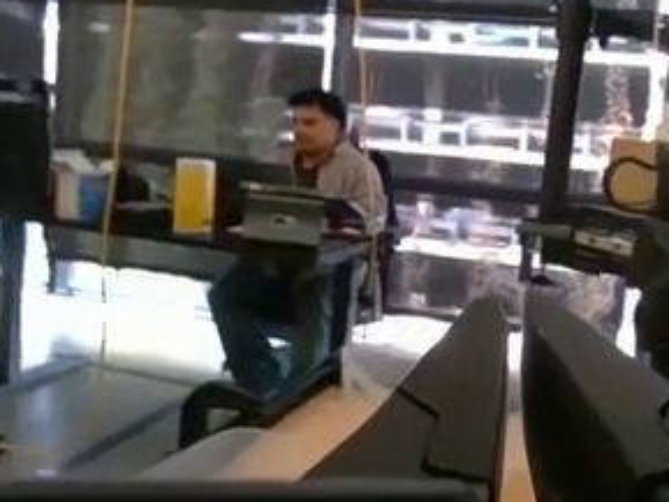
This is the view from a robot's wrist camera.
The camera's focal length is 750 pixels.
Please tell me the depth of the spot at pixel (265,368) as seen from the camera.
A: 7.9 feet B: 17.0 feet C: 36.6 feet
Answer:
A
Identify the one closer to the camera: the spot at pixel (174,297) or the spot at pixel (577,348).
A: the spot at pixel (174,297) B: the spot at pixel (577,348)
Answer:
B
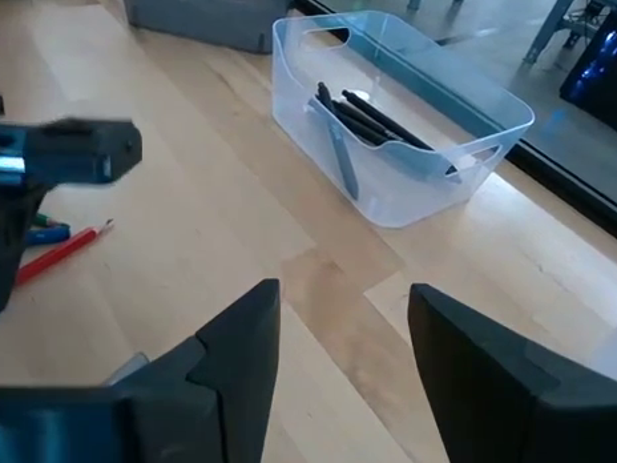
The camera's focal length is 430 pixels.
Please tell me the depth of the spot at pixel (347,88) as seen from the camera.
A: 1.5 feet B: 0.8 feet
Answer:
A
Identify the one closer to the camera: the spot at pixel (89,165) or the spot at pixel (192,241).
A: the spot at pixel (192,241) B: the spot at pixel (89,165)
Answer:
B
